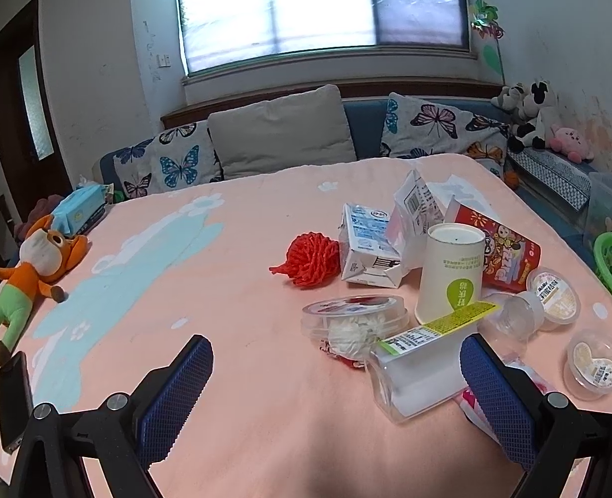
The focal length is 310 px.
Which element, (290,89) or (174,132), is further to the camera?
(290,89)

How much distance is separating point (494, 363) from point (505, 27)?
1980 mm

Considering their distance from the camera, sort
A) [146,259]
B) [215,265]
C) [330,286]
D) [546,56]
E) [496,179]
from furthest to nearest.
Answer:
[546,56]
[496,179]
[146,259]
[215,265]
[330,286]

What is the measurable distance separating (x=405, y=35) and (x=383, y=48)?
21.7cm

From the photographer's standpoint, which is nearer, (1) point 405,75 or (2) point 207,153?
(2) point 207,153

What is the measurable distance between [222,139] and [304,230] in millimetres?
1004

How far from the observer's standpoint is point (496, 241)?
0.868ft

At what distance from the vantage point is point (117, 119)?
139.9 centimetres

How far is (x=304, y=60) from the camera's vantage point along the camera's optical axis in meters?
1.743

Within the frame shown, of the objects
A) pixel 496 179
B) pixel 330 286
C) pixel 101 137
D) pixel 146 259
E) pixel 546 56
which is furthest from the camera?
pixel 101 137

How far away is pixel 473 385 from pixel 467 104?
152.4 centimetres

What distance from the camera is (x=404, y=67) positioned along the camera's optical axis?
5.653ft

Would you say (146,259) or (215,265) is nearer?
(215,265)

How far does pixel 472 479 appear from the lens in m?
0.142

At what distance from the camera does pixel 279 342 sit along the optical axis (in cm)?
28.5

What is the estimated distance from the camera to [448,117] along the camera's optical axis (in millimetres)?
1145

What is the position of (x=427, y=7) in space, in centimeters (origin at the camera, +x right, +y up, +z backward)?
(79.1, 169.1, -151.8)

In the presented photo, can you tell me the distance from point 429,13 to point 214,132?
1.700m

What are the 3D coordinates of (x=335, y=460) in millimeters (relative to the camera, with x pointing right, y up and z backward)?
(17, -150, -180)

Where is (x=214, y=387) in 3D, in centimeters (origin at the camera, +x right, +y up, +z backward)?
(-8.4, -12.4, -24.8)

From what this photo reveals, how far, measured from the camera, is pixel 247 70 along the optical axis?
5.852 ft

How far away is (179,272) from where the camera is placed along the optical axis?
0.413 meters

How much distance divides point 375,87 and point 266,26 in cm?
95.8
